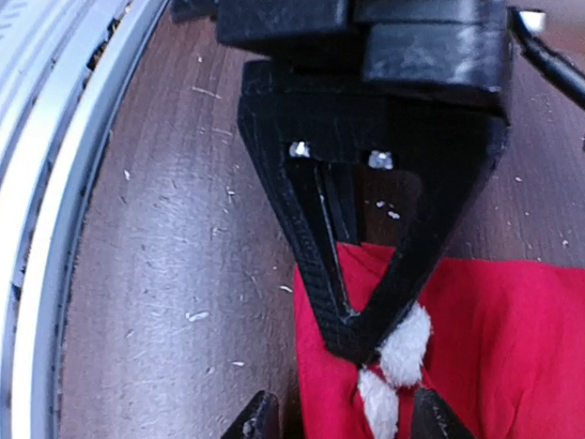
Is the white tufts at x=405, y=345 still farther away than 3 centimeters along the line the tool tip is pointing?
No.
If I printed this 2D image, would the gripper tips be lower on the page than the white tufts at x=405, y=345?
Yes.
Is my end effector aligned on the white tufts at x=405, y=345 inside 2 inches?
Yes.
